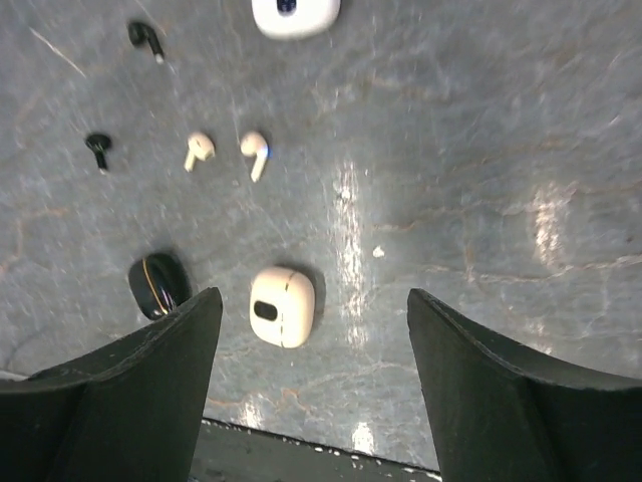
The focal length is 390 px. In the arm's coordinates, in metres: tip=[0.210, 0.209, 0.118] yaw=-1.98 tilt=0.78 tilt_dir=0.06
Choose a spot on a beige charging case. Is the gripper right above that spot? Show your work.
Beige charging case: at (282, 298)
Where the gripper would land: (385, 245)
Error right in the picture: about -0.060 m
Error up in the picture: about -0.035 m
Picture right, in the arm's axes = (cos(yaw), sin(yaw)) = (cos(-1.98), sin(-1.98)) = (-0.398, -0.917)
Picture up, in the arm's axes = (-sin(yaw), cos(yaw)) = (0.917, -0.398)
Move = error right * picture right + error up * picture up = -0.060 * (-0.398, -0.917) + (-0.035) * (0.917, -0.398) = (-0.008, 0.069) m
New position = tip + move = (0.210, 0.209) + (-0.008, 0.069) = (0.202, 0.278) m
Distance to move = sqrt((-0.008)^2 + 0.069^2) = 0.069 m
Lined up (within 0.02 m)? 0.069 >= 0.02, so no
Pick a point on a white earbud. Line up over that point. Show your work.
White earbud: at (253, 143)
Where the gripper would land: (385, 245)
Error right in the picture: about -0.086 m
Error up in the picture: about 0.064 m
Picture right, in the arm's axes = (cos(yaw), sin(yaw)) = (cos(-1.98), sin(-1.98)) = (-0.398, -0.917)
Picture up, in the arm's axes = (-sin(yaw), cos(yaw)) = (0.917, -0.398)
Move = error right * picture right + error up * picture up = -0.086 * (-0.398, -0.917) + 0.064 * (0.917, -0.398) = (0.093, 0.053) m
New position = tip + move = (0.210, 0.209) + (0.093, 0.053) = (0.303, 0.262) m
Distance to move = sqrt(0.093^2 + 0.053^2) = 0.107 m
Lined up before moving (within 0.02 m)? 0.107 >= 0.02, so no
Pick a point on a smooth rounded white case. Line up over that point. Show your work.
Smooth rounded white case: at (313, 15)
Where the gripper would land: (385, 245)
Error right in the picture: about -0.038 m
Error up in the picture: about 0.131 m
Picture right, in the arm's axes = (cos(yaw), sin(yaw)) = (cos(-1.98), sin(-1.98)) = (-0.398, -0.917)
Picture up, in the arm's axes = (-sin(yaw), cos(yaw)) = (0.917, -0.398)
Move = error right * picture right + error up * picture up = -0.038 * (-0.398, -0.917) + 0.131 * (0.917, -0.398) = (0.135, -0.017) m
New position = tip + move = (0.210, 0.209) + (0.135, -0.017) = (0.345, 0.192) m
Distance to move = sqrt(0.135^2 + (-0.017)^2) = 0.136 m
Lined up before moving (within 0.02 m)? 0.136 >= 0.02, so no
